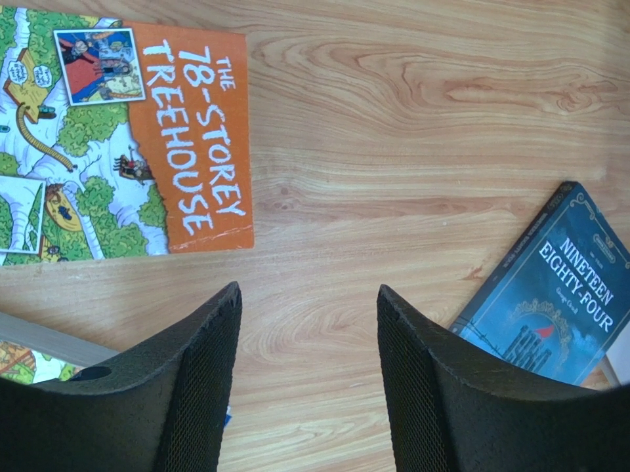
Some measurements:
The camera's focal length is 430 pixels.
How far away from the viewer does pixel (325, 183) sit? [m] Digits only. 0.316
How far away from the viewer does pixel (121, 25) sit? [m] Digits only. 0.230
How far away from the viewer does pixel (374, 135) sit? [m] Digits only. 0.325
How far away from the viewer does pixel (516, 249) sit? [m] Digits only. 0.391
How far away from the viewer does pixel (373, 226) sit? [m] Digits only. 0.338
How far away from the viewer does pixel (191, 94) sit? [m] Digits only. 0.247
